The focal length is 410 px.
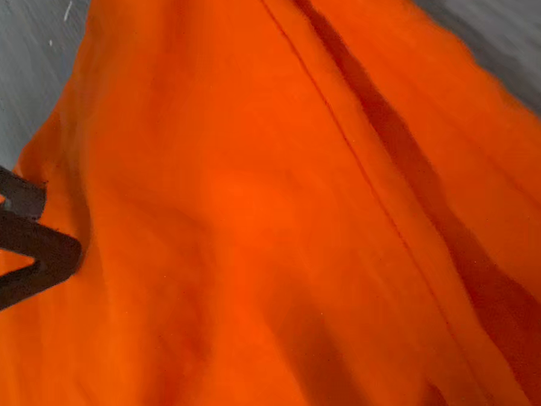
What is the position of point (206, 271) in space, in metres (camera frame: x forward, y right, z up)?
(0.134, -0.021, -0.021)

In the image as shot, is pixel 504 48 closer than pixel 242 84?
Yes

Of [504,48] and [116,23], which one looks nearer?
[504,48]

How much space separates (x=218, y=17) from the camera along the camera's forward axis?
13.2 centimetres

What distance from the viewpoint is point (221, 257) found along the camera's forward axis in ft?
0.434

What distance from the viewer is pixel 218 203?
132mm

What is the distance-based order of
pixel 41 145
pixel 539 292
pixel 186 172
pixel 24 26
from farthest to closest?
1. pixel 24 26
2. pixel 41 145
3. pixel 186 172
4. pixel 539 292

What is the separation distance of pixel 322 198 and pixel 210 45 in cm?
6.2

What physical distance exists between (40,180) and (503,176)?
0.191 meters

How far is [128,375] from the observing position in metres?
0.138

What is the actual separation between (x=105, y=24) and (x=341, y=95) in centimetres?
9.8

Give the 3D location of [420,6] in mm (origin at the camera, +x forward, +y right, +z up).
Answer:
(114, 41, 51)

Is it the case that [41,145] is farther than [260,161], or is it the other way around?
[41,145]

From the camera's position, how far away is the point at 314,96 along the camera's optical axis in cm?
11.8

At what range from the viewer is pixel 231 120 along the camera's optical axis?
132 mm

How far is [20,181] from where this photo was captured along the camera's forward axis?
17.9 centimetres

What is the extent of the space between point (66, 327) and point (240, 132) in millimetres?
113

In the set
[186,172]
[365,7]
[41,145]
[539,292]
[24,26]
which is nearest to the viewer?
[539,292]

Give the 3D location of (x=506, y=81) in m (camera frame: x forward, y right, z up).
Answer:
(0.103, 0.059, 0.028)

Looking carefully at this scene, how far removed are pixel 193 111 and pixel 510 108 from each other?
9.4 centimetres

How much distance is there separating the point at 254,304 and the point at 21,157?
149mm

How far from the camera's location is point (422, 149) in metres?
0.106

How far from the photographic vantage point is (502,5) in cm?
10.5
